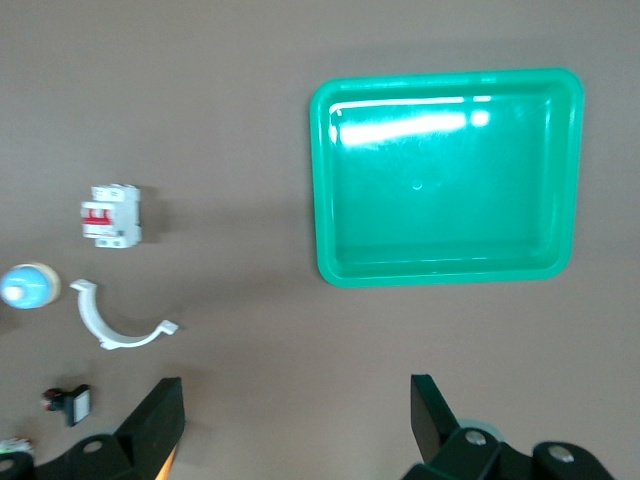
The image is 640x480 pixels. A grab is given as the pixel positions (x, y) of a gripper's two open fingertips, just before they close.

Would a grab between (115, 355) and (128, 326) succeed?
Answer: Yes

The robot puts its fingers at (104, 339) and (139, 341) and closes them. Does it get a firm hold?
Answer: No

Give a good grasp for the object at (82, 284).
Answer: [[105, 350], [115, 321]]

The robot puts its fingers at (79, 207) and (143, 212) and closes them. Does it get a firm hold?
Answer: Yes

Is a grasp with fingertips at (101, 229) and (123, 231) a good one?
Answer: No

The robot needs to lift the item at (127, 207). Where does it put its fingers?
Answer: [[110, 250], [111, 182]]

